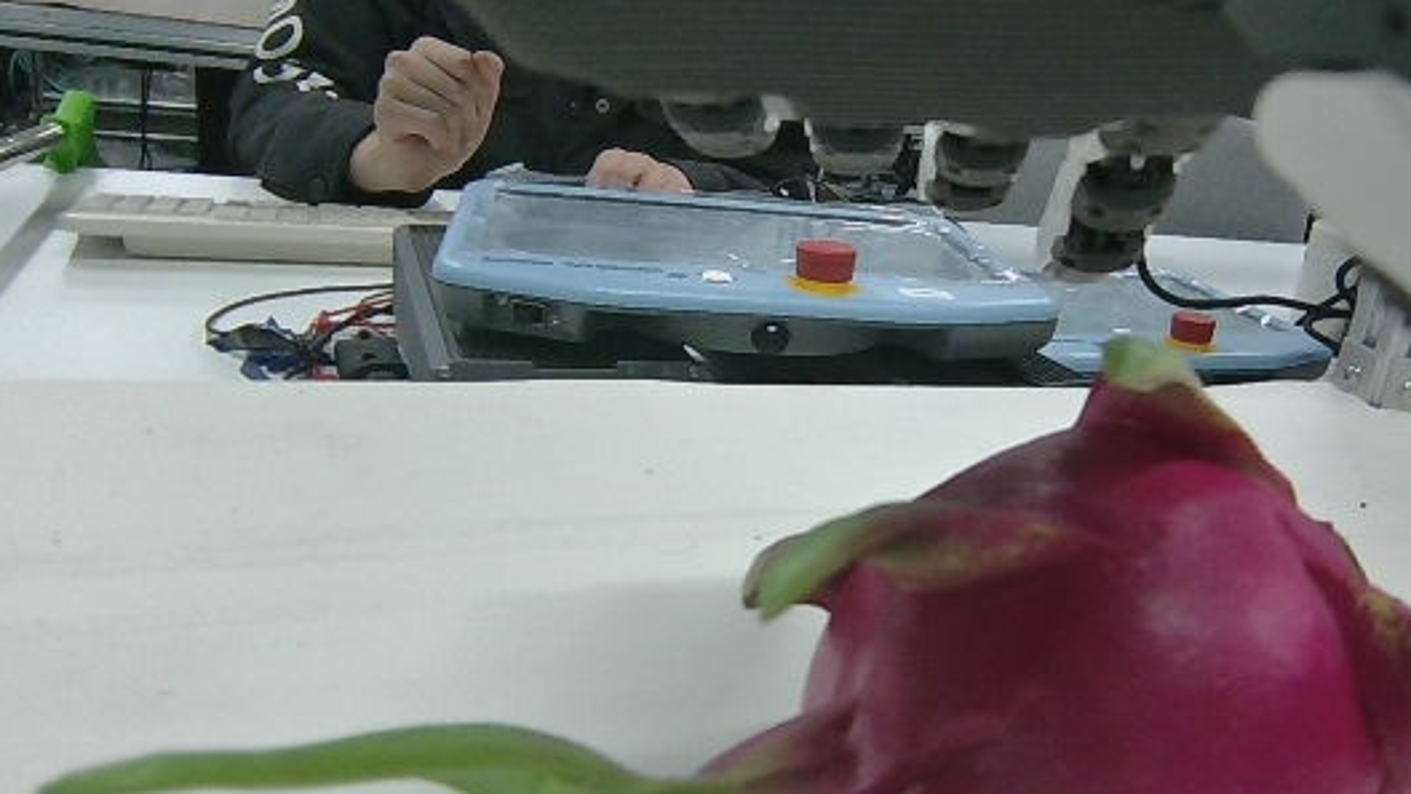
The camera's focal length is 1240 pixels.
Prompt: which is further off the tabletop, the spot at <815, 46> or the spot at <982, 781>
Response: spot at <815, 46>

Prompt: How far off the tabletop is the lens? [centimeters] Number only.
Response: 17

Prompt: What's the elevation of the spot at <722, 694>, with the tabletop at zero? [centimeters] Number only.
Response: 0

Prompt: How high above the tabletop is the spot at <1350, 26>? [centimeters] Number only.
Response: 17

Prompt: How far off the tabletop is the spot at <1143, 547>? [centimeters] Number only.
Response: 10

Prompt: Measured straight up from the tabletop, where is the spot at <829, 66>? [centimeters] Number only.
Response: 16

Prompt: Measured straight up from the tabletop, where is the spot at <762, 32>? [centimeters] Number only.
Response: 16

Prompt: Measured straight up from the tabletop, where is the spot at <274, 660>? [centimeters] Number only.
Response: 0

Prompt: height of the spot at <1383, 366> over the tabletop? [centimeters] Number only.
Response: 2

